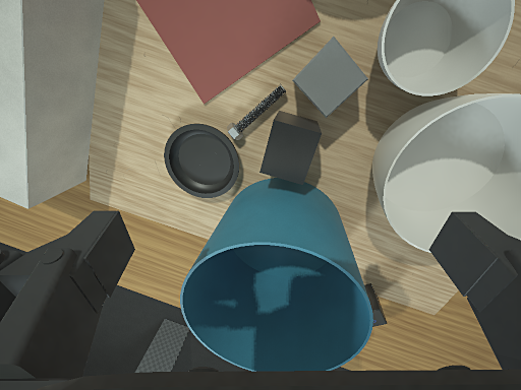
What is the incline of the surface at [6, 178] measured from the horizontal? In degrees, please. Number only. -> 0
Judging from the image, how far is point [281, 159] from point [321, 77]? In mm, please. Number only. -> 56
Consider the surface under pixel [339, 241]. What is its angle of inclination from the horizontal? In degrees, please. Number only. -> 88
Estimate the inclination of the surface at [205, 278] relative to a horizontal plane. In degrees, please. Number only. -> 88
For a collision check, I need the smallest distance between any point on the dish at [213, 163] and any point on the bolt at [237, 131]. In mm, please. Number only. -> 4
